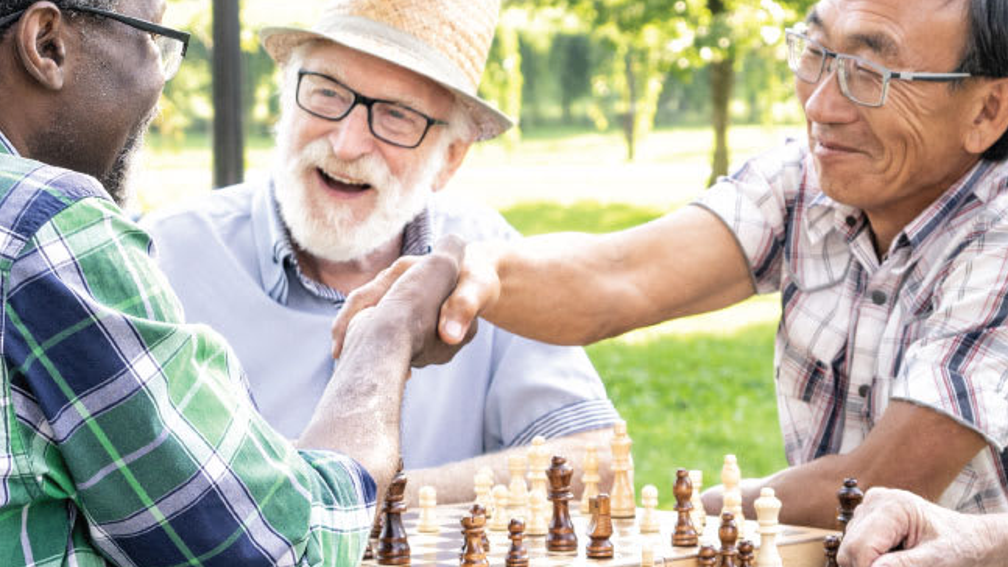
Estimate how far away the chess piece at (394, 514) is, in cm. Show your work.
Opposite edges: (402, 473), (402, 566)
Real size ≈ 15.2 cm
Size in the image = 566 - 473 = 93 px
Focal length ≈ 1810 px
Depth = focal length * real size / size in the image = 1810 * 15.2 / 93 = 295.8 cm
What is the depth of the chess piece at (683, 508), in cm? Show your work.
Opposite edges: (685, 469), (685, 548)
Real size ≈ 13.2 cm
Size in the image = 548 - 469 = 79 px
Depth = focal length * real size / size in the image = 1810 * 13.2 / 79 = 302.4 cm
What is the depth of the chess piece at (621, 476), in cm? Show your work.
Opposite edges: (616, 425), (621, 517)
Real size ≈ 16.9 cm
Size in the image = sqrt((621 - 616)^2 + (517 - 425)^2) = 92 px
Depth = focal length * real size / size in the image = 1810 * 16.9 / 92 = 332.5 cm
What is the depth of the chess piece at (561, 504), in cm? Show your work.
Opposite edges: (561, 456), (561, 553)
Real size ≈ 16.3 cm
Size in the image = 553 - 456 = 97 px
Depth = focal length * real size / size in the image = 1810 * 16.3 / 97 = 304.2 cm
